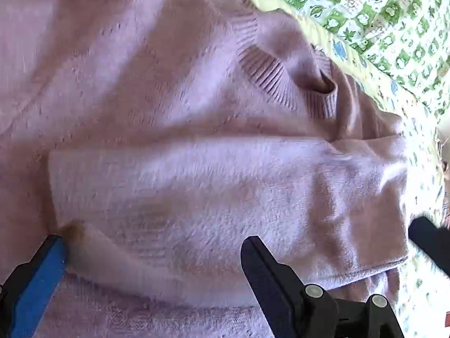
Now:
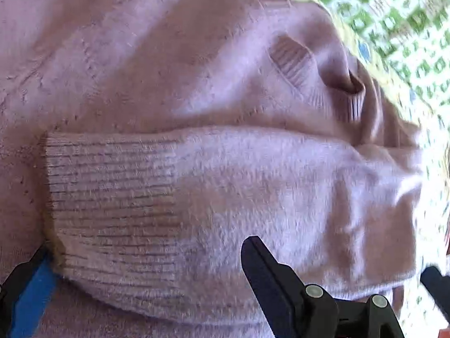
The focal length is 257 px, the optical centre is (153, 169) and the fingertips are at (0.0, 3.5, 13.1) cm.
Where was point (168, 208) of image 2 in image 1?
[155, 209]
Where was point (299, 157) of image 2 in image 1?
[276, 156]
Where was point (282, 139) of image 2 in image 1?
[258, 142]
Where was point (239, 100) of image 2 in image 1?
[214, 111]
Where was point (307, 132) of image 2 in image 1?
[282, 134]
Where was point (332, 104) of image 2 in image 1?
[306, 104]
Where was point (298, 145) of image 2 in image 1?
[274, 146]
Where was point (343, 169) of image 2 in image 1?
[321, 164]
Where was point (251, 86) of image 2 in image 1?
[225, 97]
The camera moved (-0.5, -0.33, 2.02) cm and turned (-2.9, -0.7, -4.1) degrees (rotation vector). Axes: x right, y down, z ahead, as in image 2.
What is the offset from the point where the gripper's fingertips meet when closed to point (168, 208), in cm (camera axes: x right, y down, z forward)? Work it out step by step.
Match in image 1: (155, 209)
Lens distortion: small
Corrected for the turn = (155, 209) rotated by (2.9, 0.7, 4.1) degrees = (156, 196)
Disparity in x = 156 - 168 = -12 px
Pixels from centre = 156 - 153 = 3 px
Depth = (focal length * move right - pixels from centre * move ahead) / disparity = (257 * (-0.5) - 3 * 2.02) / (-12) = (-128.5 - 6.06) / (-12) = -134.56 / (-12) = 11.2 cm
Right of the camera = (x - centre x) * depth / focal length = (168 - 153) * 11.2 / 257 = 0.7 cm
Down from the camera = (y - centre y) * depth / focal length = (208 - 169) * 11.2 / 257 = 1.7 cm
From the fingertips = (right, down, depth) - fingertips = (0.7, 1.7, 11.2) - (0.0, 3.5, 13.1) = (0.7, -1.8, -1.9) cm
Would the fingertips close on that exact spot? no
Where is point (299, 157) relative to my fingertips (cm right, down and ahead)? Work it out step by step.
Match in image 1: (276, 156)
Lens distortion: too large to triangulate
Depth ~ 14.2 cm
Right of the camera ~ 9.1 cm
Down from the camera ~ -0.8 cm
From the fingertips = (right, down, depth) - fingertips = (9.1, -0.8, 14.2) - (0.0, 3.5, 13.1) = (9.1, -4.3, 1.1) cm
Would the fingertips close on that exact spot? no
